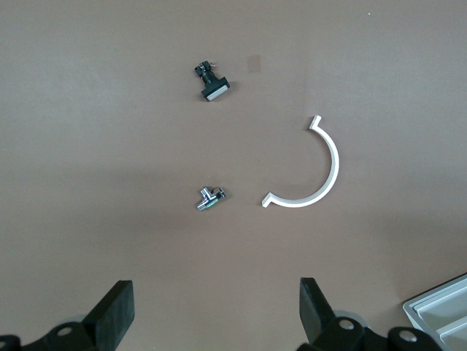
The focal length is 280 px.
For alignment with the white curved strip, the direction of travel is right.
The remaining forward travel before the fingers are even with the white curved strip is thirty-seven centimetres.
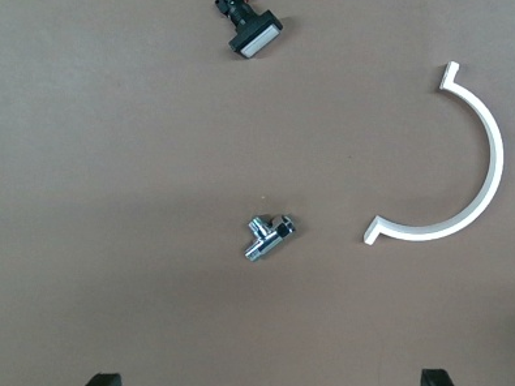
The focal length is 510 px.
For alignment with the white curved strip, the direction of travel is right.
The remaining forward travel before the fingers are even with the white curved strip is thirty-four centimetres.
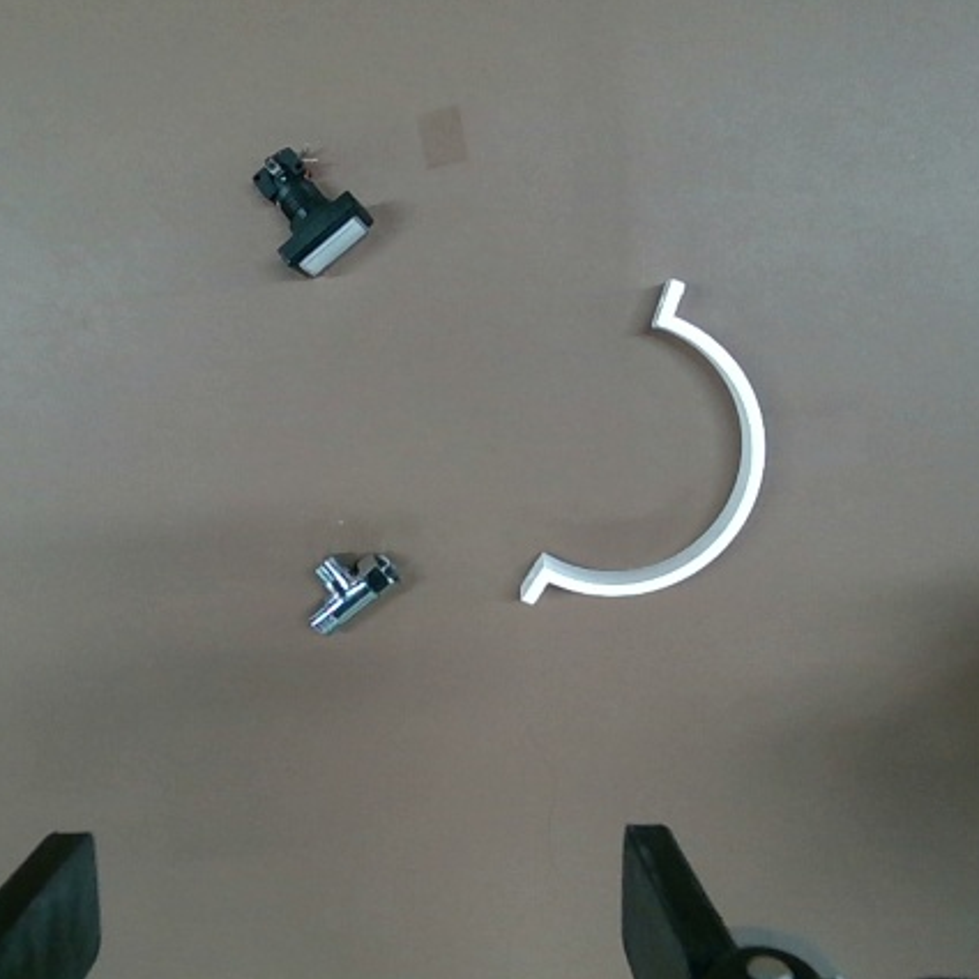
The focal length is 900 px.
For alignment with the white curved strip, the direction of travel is right.
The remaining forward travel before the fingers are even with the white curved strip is thirty-four centimetres.
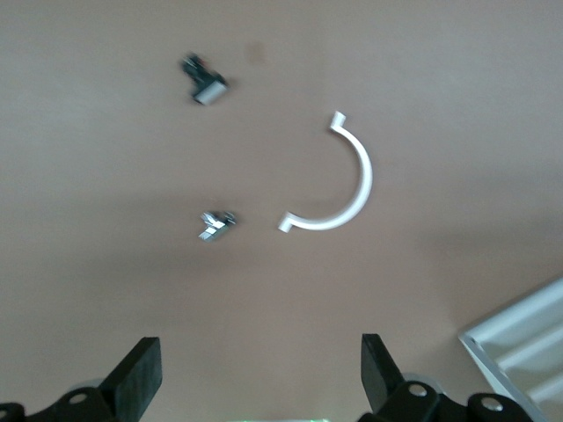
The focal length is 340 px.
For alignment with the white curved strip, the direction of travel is right.
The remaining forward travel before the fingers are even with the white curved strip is thirty-six centimetres.
